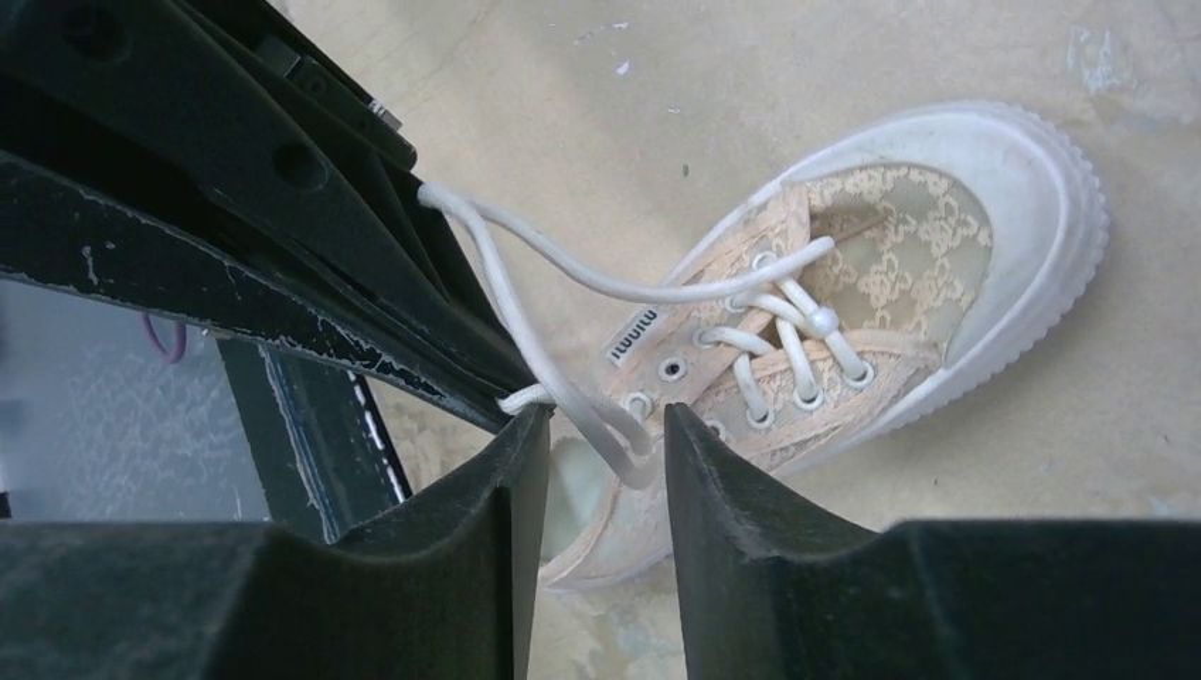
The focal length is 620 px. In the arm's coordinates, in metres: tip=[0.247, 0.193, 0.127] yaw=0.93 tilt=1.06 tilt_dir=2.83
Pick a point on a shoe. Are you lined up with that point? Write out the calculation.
Shoe: pixel (894, 268)
Going straight down, the gripper lands at: (751, 406)
Error right in the picture ~ 0.058 m
Error up in the picture ~ 0.044 m
Picture right, in the arm's axes = (cos(yaw), sin(yaw)) = (cos(0.93), sin(0.93)) = (0.598, 0.802)
Picture up, in the arm's axes = (-sin(yaw), cos(yaw)) = (-0.802, 0.598)
Move = error right * picture right + error up * picture up = 0.058 * (0.598, 0.802) + 0.044 * (-0.802, 0.598) = (-0.001, 0.073) m
Target = tip + move = (0.247, 0.193) + (-0.001, 0.073) = (0.246, 0.266) m
Distance to move = sqrt((-0.001)**2 + 0.073**2) = 0.073 m
Lined up (within 0.02 m)? 0.073 >= 0.02, so no
